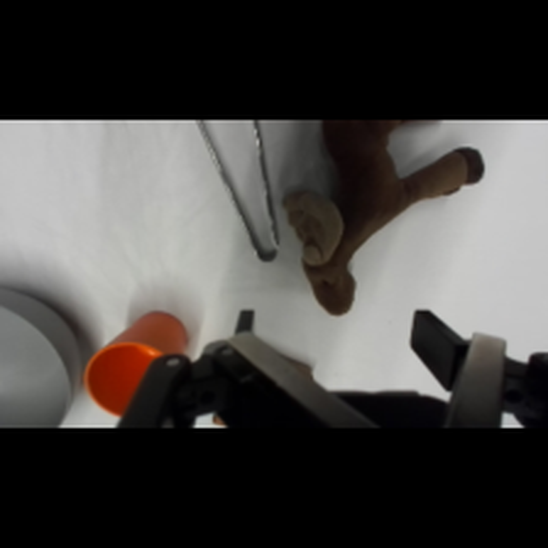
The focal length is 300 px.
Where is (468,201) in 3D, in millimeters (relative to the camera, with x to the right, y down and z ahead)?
(200, -79, 306)

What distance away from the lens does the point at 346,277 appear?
0.28 metres

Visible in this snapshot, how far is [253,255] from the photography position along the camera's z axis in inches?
12.17

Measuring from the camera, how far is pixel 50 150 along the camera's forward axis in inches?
10.52

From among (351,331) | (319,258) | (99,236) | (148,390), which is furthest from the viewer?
(351,331)

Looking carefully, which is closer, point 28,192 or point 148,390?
point 148,390

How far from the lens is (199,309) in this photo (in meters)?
0.32

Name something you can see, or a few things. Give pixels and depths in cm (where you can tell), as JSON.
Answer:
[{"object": "grey bowl", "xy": [42, 343]}, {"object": "deer", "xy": [368, 196], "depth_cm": 24.6}]

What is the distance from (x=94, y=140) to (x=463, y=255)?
38.7 centimetres

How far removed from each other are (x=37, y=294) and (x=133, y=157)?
176mm

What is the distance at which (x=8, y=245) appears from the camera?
290mm

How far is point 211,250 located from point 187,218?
0.129ft

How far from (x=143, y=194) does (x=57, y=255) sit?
0.11m

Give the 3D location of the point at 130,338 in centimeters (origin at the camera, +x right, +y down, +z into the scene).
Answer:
(-12.4, 5.3, 25.5)

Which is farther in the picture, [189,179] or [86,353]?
[86,353]

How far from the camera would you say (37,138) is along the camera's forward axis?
263 millimetres

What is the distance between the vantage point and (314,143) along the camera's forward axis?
27.8 centimetres

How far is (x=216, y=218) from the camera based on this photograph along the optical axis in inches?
11.62
